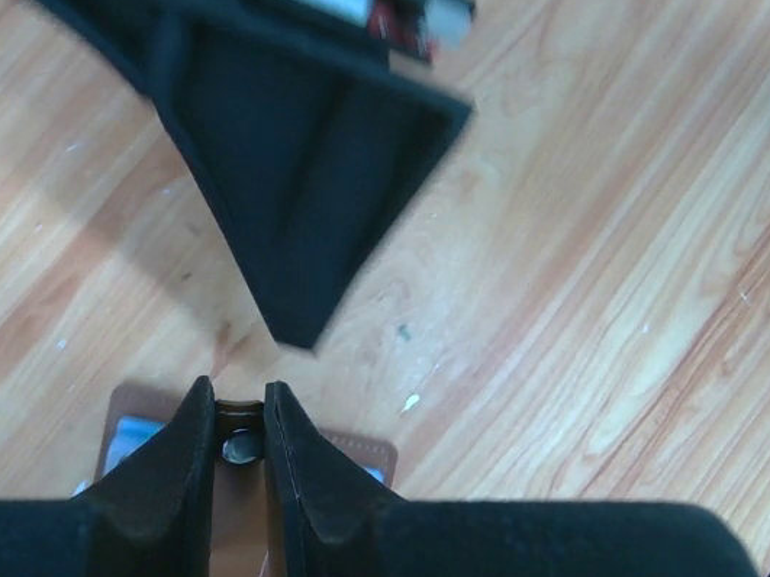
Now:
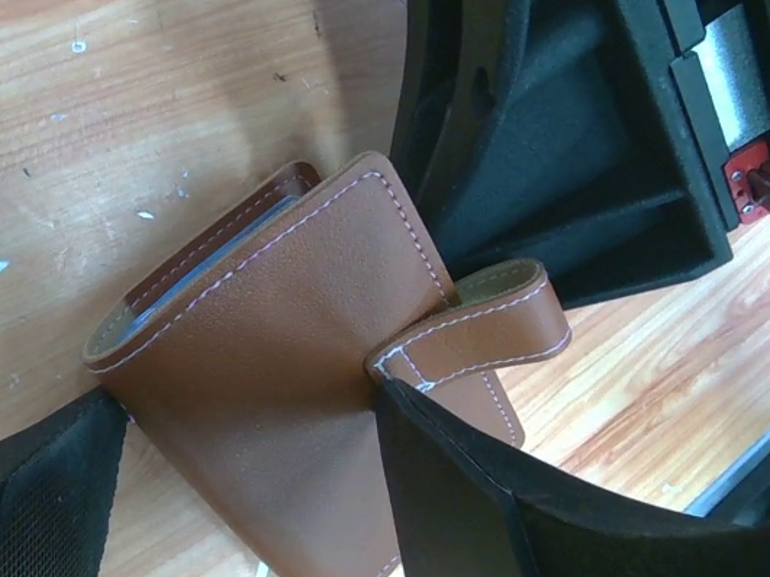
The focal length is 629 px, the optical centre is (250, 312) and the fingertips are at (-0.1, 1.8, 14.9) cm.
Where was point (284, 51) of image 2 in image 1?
[184, 252]
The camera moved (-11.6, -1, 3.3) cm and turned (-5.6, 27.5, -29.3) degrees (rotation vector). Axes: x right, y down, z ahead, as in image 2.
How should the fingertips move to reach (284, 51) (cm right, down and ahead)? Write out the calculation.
In image 1: (184, 252)
Lens distortion: small
With the camera's turn undone = (184, 252) rotated by (5.6, -27.5, 29.3) degrees = (-88, 59)
Shift in x = -88 − 284 = -372 px
Pixels from centre = -88 − 250 = -338 px
Depth = (focal length × move right − pixels from centre × move ahead) / shift = (629 × (-11.6) − (-338) × 3.3) / (-372) = (-7296.4 − (-1115.4)) / (-372) = -6181 / (-372) = 16.6 cm
Right of the camera = (x − centre x) × depth / focal length = (284 − 250) × 16.6 / 629 = 0.9 cm
Down from the camera = (y − centre y) × depth / focal length = (51 − 312) × 16.6 / 629 = -6.9 cm
From the fingertips = (right, down, depth) − fingertips = (0.9, -6.9, 16.6) − (-0.1, 1.8, 14.9) = (1.0, -8.7, 1.7) cm
Would the fingertips close on that exact spot? no
